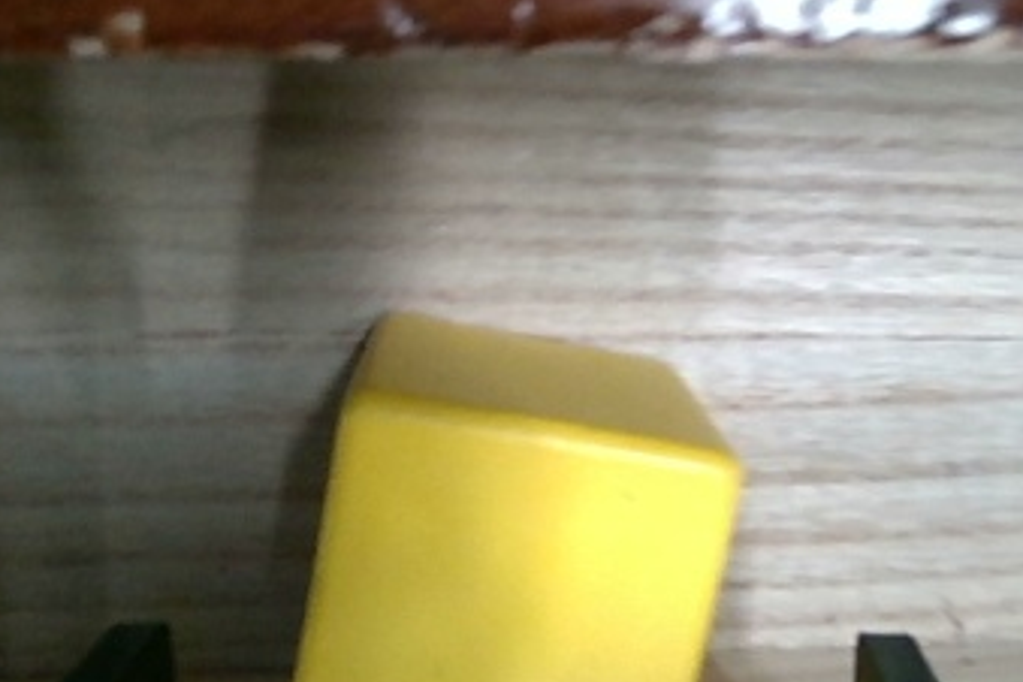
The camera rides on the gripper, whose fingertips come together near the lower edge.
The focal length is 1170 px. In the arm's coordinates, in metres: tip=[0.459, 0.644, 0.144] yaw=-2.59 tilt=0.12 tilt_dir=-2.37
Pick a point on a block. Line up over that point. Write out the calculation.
Block: pixel (529, 496)
Going straight down, the gripper lands at: (525, 662)
Offset right in the picture: about 0.001 m
Offset up in the picture: about 0.030 m
Picture right, in the arm's axes = (cos(yaw), sin(yaw)) = (cos(-2.59), sin(-2.59)) = (-0.852, -0.524)
Picture up, in the arm's axes = (-sin(yaw), cos(yaw)) = (0.524, -0.852)
Move = offset right * picture right + offset up * picture up = 0.001 * (-0.852, -0.524) + 0.030 * (0.524, -0.852) = (0.015, -0.026) m
New position = tip + move = (0.459, 0.644) + (0.015, -0.026) = (0.474, 0.618) m
Distance to move = sqrt(0.015^2 + (-0.026)^2) = 0.030 m
Lined up before the move (within 0.02 m)? 0.030 >= 0.02, so no
